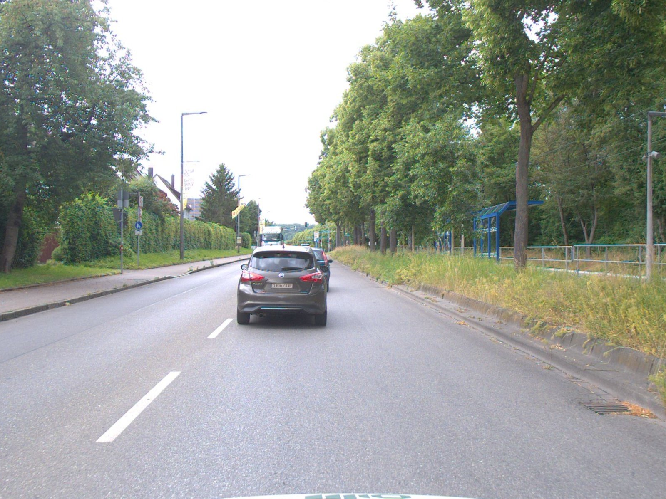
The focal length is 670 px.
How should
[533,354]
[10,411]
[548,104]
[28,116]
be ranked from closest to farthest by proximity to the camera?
[10,411]
[533,354]
[548,104]
[28,116]

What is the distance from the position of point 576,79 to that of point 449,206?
40.8 feet

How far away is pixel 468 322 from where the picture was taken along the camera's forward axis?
14155 millimetres

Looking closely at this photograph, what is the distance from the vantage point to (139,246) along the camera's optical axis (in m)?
38.3

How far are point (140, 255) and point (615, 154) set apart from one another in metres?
29.5

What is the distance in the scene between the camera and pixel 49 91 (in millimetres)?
21736

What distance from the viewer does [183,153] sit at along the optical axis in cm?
5156

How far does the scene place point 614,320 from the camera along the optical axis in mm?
8847

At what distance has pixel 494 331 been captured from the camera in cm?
1246

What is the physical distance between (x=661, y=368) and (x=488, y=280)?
28.6 ft

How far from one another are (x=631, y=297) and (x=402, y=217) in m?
24.7

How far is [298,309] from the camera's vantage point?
490 inches

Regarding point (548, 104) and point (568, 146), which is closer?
point (548, 104)

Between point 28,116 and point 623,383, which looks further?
point 28,116

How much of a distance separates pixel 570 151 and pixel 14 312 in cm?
4732

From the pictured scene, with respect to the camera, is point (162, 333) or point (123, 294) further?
point (123, 294)

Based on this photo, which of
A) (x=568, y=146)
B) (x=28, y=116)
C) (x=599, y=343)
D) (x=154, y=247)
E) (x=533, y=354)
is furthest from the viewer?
(x=154, y=247)

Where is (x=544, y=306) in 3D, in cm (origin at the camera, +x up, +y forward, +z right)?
(-92, 1136, 356)

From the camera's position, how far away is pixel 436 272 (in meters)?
20.6

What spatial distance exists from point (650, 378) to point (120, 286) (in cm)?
2103

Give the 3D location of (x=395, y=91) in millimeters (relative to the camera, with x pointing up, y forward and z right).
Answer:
(3800, 16991, 1578)

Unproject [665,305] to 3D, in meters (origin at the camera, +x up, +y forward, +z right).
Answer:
(-0.63, 7.96, 3.91)

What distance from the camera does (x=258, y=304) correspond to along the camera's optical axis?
40.7ft
